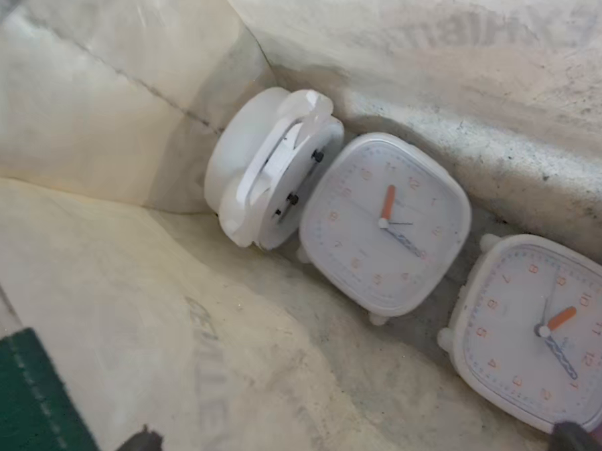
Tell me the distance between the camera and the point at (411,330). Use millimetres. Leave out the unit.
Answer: 294
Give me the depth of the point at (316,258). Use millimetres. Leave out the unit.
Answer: 281
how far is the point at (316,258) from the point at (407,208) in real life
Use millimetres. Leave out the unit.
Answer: 63
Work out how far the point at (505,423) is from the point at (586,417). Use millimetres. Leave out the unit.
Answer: 42
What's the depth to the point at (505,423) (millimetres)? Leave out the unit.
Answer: 250
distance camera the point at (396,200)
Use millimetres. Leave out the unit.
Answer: 270
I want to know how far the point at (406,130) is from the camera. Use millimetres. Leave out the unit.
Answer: 265
